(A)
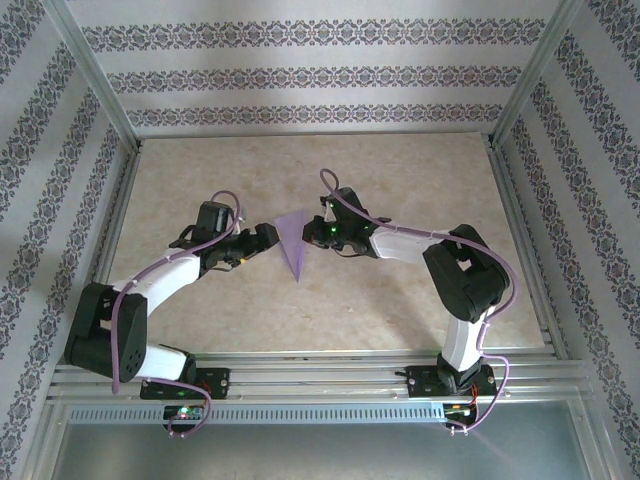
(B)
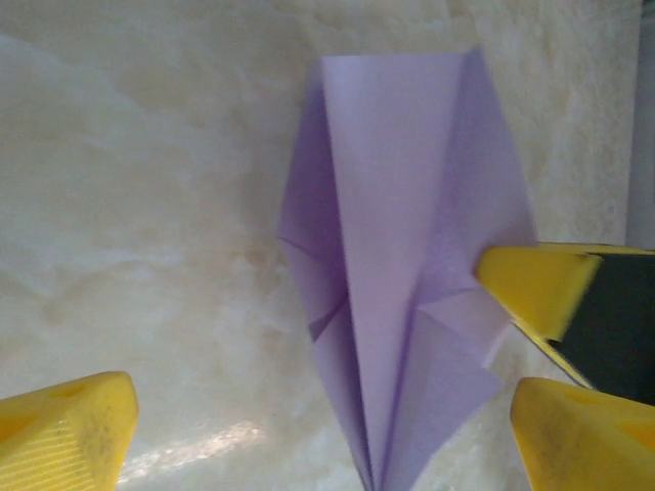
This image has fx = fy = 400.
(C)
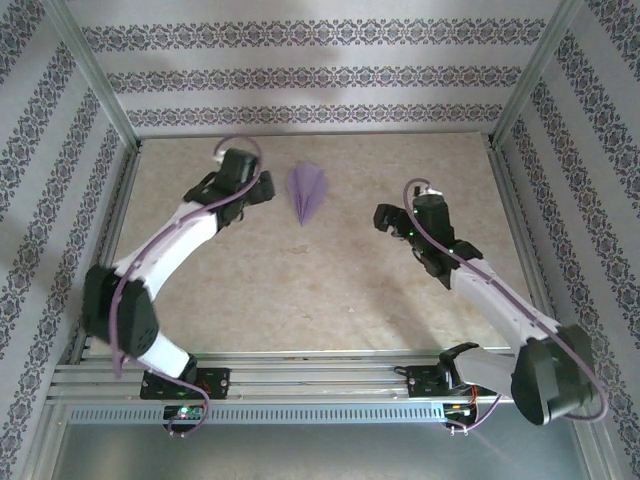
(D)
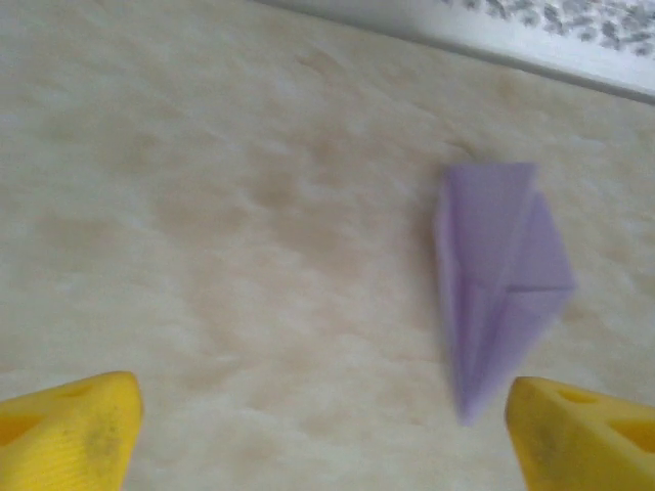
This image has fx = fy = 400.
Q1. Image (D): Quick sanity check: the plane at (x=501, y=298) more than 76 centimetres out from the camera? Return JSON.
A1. {"result": false}

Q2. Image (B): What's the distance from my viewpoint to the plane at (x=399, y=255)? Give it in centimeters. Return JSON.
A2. {"result_cm": 15.4}

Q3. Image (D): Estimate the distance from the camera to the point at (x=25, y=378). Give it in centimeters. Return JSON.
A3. {"result_cm": 25.2}

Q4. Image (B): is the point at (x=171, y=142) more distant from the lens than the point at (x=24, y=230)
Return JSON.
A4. {"result": true}

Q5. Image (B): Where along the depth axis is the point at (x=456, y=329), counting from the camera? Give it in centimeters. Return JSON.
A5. {"result_cm": 15.8}

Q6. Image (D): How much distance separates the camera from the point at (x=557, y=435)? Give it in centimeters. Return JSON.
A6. {"result_cm": 7.5}

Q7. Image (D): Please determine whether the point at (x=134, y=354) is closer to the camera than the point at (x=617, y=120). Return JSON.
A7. {"result": true}

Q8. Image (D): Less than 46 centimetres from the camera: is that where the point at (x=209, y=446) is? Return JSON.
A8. {"result": true}

